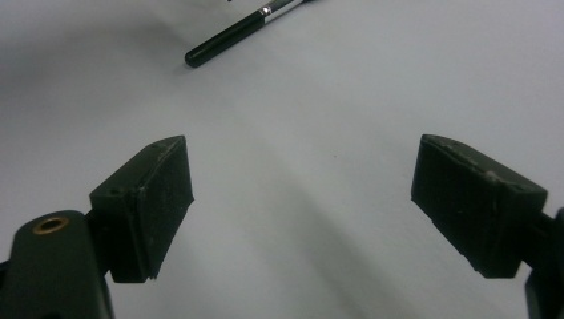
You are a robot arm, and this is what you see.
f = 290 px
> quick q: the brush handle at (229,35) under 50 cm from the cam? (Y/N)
Y.
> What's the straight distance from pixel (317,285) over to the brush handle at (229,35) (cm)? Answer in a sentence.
A straight line from pixel (317,285) to the brush handle at (229,35) would be 19.1 cm long.
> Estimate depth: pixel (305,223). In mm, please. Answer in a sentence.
Pixel (305,223) appears at a camera distance of 153 mm.
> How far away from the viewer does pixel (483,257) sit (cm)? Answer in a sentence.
The estimated depth of pixel (483,257) from the camera is 7.3 cm.
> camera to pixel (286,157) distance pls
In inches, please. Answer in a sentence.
Looking through the camera, pixel (286,157) is about 6.9 in away.
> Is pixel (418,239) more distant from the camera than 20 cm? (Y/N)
N.
